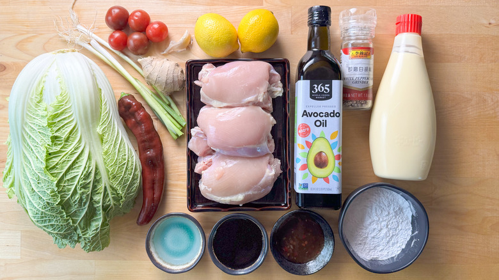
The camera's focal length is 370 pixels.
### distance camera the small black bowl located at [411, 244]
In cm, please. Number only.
49.7

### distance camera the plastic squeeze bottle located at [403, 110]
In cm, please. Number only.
47.9

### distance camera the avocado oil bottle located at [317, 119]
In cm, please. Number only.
47.1

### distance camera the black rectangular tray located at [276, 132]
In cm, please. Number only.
51.2

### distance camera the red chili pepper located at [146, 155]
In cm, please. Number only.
51.6

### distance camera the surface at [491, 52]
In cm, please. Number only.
52.8

